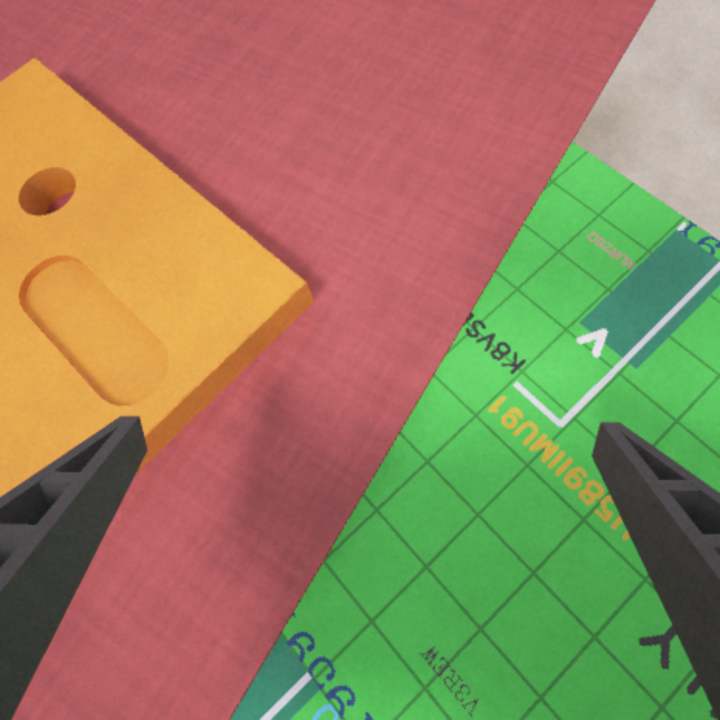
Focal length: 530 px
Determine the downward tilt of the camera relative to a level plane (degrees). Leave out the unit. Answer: 69
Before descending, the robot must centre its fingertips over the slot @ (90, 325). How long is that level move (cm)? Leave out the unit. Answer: 10
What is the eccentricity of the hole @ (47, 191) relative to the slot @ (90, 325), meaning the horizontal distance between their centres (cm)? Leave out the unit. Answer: 6
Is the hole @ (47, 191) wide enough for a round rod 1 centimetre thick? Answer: yes
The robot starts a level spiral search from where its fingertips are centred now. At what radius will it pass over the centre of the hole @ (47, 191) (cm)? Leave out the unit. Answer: 15
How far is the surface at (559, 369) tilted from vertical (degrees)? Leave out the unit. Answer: 90
